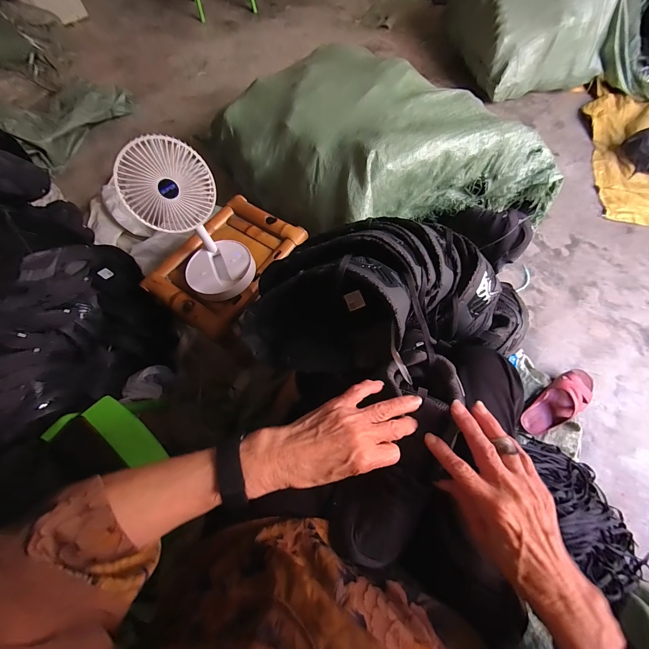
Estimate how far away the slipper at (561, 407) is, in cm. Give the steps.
Edge pixels: (527, 433), (589, 375)
True size parallel to the image plane: about 22.4 cm
Size in pixels = sqrt((589 - 527)^2 + (433 - 375)^2) = 85 px
Focal length: about 290 px
Distance = focal length * true size / size in pixels = 290 * 22.4 / 85 = 76.4 cm
